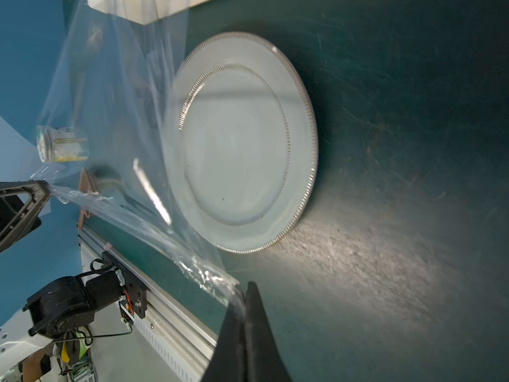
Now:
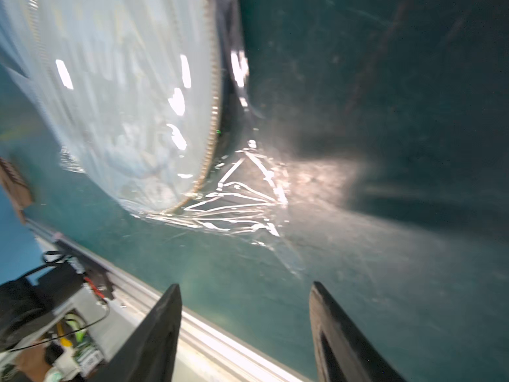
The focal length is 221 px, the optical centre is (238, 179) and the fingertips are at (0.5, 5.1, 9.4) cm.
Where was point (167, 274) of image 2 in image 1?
[211, 303]
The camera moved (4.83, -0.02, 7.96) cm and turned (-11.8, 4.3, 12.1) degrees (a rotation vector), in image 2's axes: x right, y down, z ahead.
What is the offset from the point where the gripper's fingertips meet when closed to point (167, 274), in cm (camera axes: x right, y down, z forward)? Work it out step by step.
Match in image 1: (211, 303)
Lens distortion: small
With the camera's turn undone = (211, 303) rotated by (11.8, -4.3, -12.1) degrees = (217, 254)
Shift in x = 217 - 167 = 50 px
Pixels from centre = 217 - 238 = -21 px
Depth = (focal length * move right - pixels from centre * move ahead) / shift = (221 * 4.83 - (-21) * 7.96) / 50 = (1067.43 - (-167.16)) / 50 = 1234.59 / 50 = 24.7 cm
Right of the camera ~ -8.1 cm
Down from the camera ~ 9.9 cm
Offset = (right, down, depth) - fingertips = (-8.1, 9.9, 24.7) - (0.5, 5.1, 9.4) = (-8.6, 4.8, 15.3) cm
Would closing now pinch that exact spot? no
